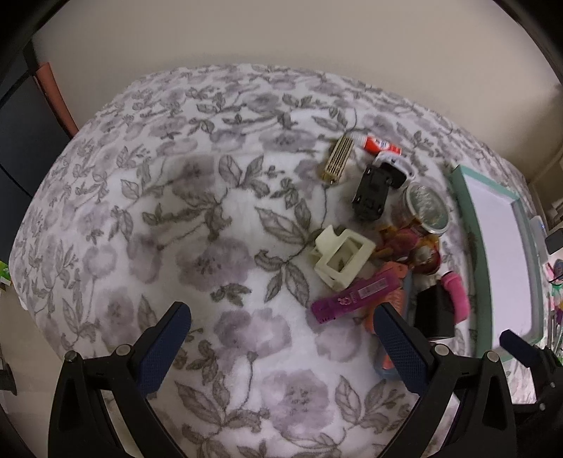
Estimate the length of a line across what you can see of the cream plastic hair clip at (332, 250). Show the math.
Physical size ≈ 4.6 cm
Edges: (316, 239), (360, 270)
Size in pixels = sqrt((360 - 316)^2 + (270 - 239)^2) = 54 px
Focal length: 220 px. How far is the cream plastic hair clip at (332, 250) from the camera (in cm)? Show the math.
Distance from the camera = focal length * physical size / size in pixels = 220 * 4.6 / 54 = 18.7 cm
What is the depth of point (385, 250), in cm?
19.6
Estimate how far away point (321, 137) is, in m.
0.275
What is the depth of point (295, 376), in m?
0.162
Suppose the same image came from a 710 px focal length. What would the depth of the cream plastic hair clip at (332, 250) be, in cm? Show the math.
Distance from the camera = focal length * physical size / size in pixels = 710 * 4.6 / 54 = 60.5 cm
